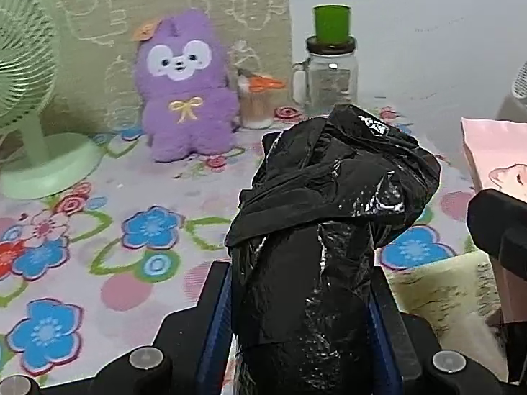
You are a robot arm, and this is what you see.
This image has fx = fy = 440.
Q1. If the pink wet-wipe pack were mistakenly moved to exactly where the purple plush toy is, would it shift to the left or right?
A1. Left.

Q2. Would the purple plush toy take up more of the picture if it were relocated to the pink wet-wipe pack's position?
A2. Yes.

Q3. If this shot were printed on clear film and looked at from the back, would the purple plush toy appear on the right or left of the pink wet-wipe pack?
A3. Right.

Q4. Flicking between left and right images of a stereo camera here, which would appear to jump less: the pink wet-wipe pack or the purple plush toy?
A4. The purple plush toy.

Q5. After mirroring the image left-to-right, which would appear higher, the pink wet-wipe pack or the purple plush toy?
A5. The purple plush toy.

